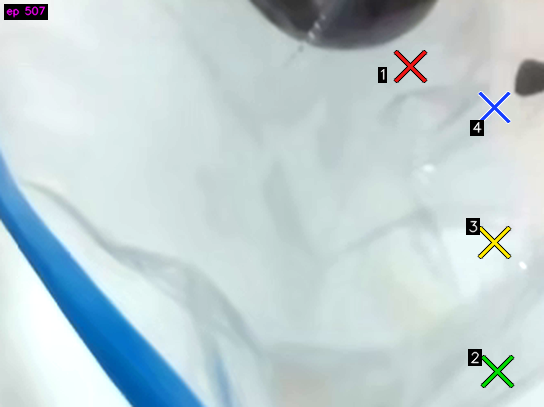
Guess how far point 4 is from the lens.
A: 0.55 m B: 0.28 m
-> B
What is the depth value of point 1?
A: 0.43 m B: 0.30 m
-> B
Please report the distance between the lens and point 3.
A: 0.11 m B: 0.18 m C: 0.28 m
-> C
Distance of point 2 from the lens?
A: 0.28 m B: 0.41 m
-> A
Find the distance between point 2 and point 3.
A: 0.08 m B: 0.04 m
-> B
